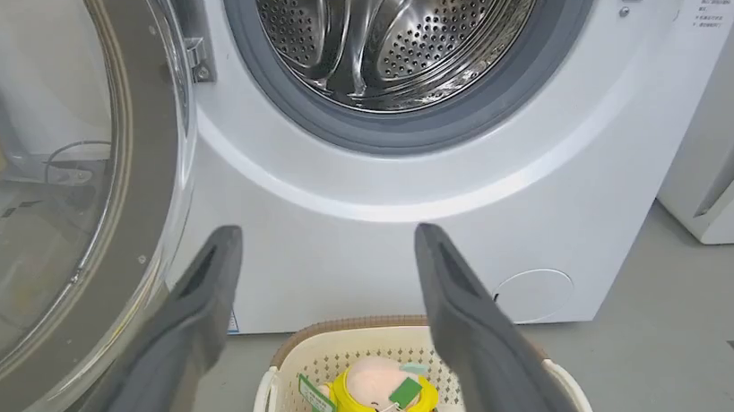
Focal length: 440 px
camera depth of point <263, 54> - 0.416 metres
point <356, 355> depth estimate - 0.510 metres
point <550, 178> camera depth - 0.501 metres
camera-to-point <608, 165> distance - 0.497 metres
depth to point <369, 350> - 0.512 metres
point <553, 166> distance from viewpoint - 0.496 metres
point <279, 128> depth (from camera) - 0.463 metres
